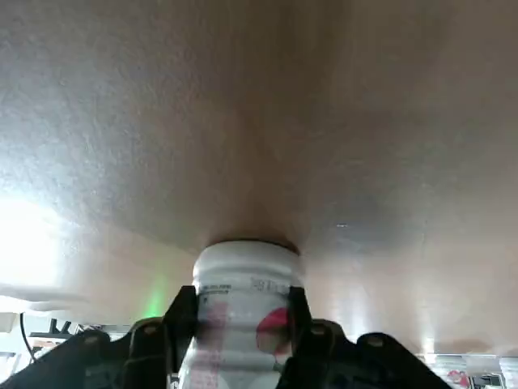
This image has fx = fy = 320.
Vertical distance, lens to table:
5.8 cm.
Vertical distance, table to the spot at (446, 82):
0.0 cm.
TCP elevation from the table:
2.8 cm.
